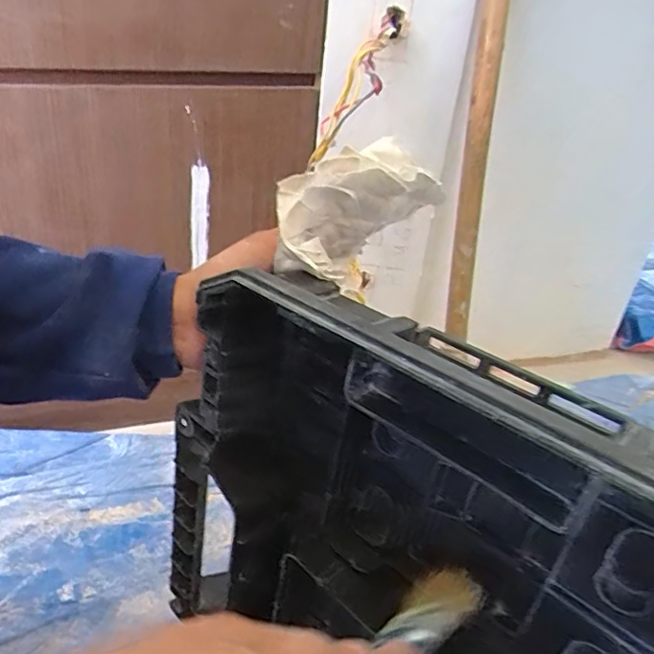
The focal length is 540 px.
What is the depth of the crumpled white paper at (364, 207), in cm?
31.8
